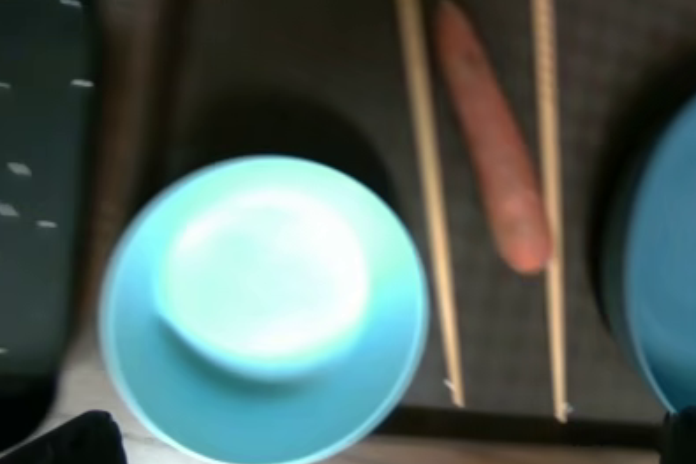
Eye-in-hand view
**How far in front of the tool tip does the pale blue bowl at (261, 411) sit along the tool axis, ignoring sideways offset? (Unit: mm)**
112 mm from the fingertips.

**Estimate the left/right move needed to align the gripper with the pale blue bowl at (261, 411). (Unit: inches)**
It comes to 2 in to the left.

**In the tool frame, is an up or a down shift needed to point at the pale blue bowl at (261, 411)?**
Move down.

